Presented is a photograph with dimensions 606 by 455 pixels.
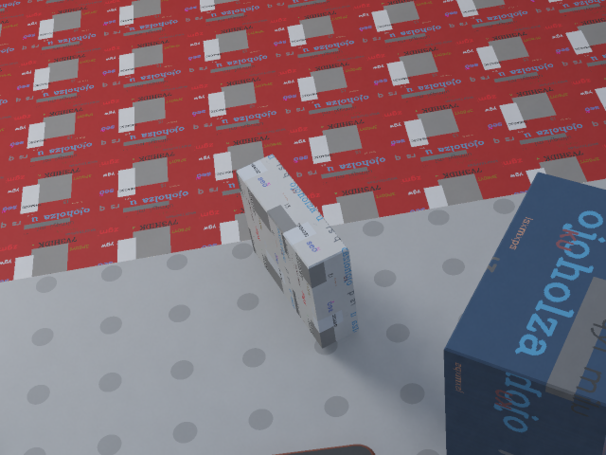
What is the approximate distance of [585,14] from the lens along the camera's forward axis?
7.322ft

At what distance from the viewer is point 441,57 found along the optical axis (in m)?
2.19

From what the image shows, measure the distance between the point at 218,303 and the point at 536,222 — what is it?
260mm

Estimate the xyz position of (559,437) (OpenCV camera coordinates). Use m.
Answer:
(0.094, 0.077, 0.370)

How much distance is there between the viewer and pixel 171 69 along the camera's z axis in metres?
2.27

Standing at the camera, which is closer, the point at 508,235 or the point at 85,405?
the point at 508,235

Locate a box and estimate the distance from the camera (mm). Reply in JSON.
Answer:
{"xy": [299, 250], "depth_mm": 538}

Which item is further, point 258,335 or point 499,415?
point 258,335

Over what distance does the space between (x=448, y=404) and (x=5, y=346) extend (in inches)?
12.70

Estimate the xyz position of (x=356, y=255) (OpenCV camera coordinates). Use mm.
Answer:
(33, 17, 627)

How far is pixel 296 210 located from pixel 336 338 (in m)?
0.08

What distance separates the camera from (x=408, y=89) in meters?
2.13

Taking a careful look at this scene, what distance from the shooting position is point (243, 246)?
2.111 ft

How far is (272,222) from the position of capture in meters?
0.56

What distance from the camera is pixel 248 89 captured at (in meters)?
2.19

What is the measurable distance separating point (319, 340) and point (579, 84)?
1.64 m

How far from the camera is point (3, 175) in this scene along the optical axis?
2.09 metres

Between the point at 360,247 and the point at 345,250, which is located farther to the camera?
the point at 360,247
